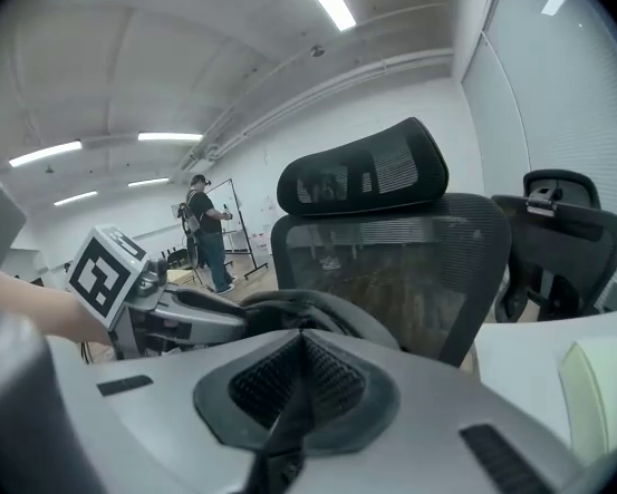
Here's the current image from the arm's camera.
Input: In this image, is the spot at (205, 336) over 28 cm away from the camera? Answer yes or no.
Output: No
